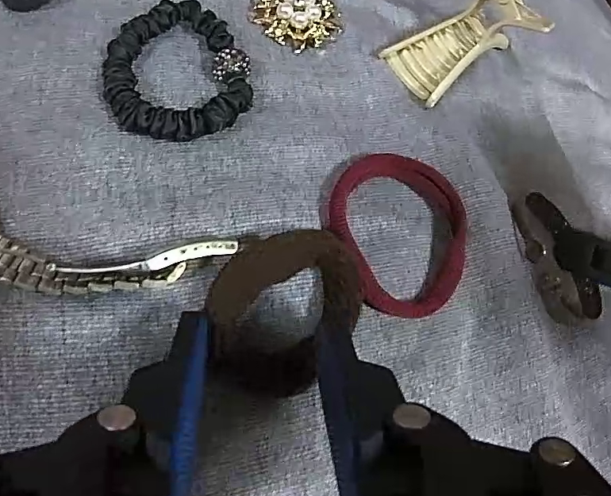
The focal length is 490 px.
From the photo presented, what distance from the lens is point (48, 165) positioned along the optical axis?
0.424 feet

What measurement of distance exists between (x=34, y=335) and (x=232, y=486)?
64 millimetres

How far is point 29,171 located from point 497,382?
0.17 metres

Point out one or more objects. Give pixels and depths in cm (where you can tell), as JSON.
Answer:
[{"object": "brown hair tie", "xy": [288, 307]}, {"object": "black scrunchie", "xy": [129, 86], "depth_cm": 14.4}, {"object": "pearl brooch", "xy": [297, 19], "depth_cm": 17.9}, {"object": "maroon hair tie", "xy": [439, 213]}]

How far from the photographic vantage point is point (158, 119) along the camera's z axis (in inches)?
5.59

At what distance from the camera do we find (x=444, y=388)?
0.491 ft

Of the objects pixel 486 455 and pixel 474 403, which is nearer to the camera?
pixel 486 455

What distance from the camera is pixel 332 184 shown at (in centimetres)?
16.3

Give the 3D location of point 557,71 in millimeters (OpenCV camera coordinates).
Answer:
(174, -114, 284)

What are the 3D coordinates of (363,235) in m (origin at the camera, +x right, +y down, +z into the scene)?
(0.019, -0.004, 0.160)

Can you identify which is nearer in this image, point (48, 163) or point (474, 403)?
point (48, 163)

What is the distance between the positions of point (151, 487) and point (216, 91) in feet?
0.43

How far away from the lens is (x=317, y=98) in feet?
0.58

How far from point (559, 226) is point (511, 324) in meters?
0.06

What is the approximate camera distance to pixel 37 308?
113 millimetres

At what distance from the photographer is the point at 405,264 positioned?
16.2 cm

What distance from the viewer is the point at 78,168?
0.13m

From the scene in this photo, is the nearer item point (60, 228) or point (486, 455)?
point (486, 455)
